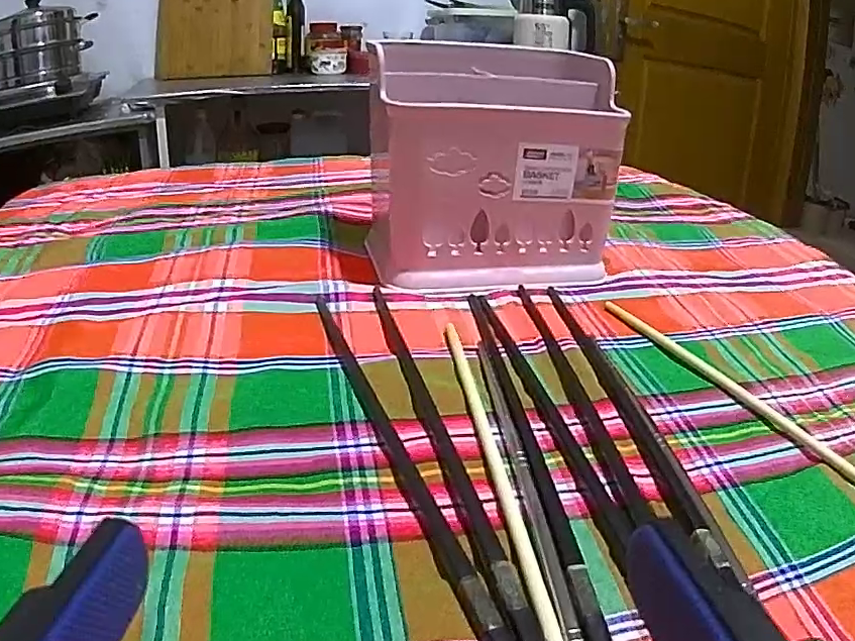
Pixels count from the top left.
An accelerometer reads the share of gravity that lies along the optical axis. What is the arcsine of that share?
28°.
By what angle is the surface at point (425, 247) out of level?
88°.
